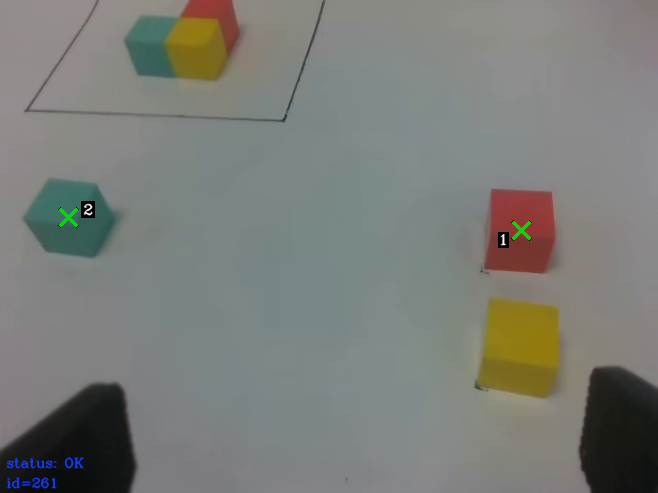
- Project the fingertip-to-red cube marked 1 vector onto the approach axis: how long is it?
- Approx. 27.5 centimeters.
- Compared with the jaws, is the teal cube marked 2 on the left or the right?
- Left.
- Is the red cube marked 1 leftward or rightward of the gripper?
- Right.
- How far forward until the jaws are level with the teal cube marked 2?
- Approx. 32.5 centimeters.
